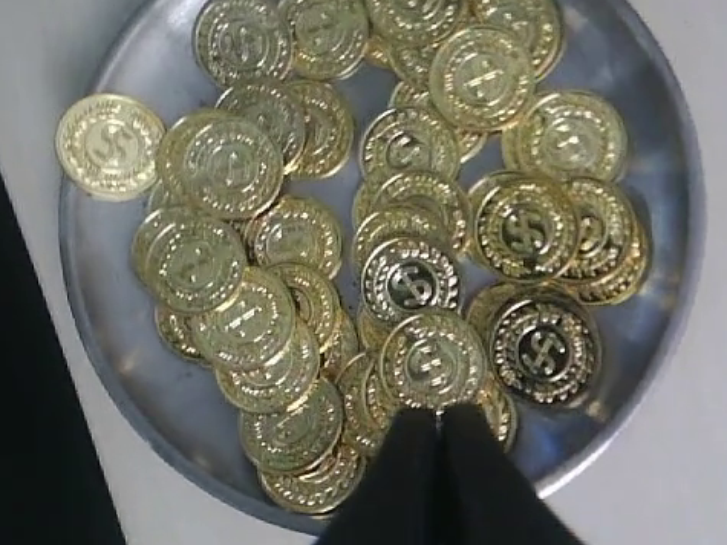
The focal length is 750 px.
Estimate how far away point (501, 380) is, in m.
0.23
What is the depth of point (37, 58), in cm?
26.7
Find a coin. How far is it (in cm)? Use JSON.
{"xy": [426, 358], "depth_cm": 23.6}
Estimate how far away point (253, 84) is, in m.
0.25
